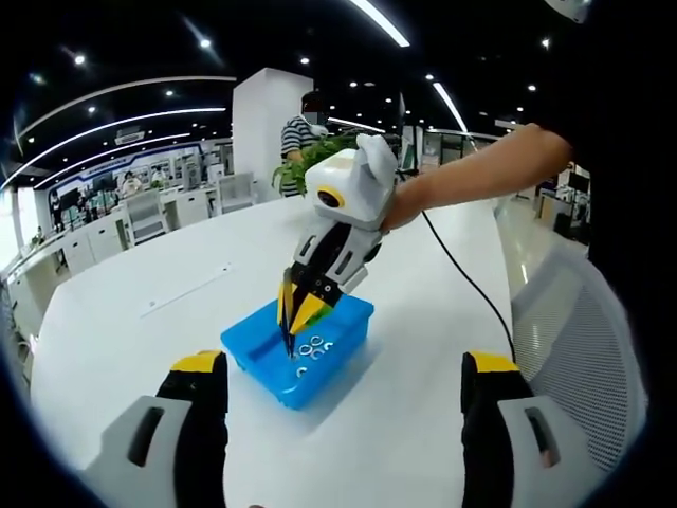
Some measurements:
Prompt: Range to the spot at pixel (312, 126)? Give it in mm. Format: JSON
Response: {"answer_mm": 1453}

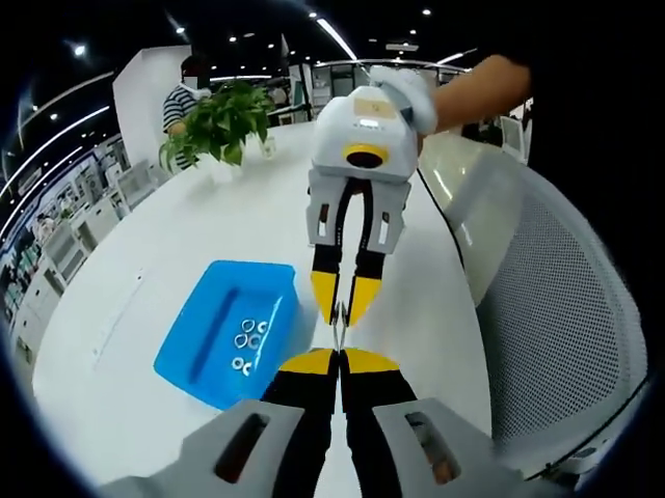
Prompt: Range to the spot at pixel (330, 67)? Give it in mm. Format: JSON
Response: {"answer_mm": 4541}

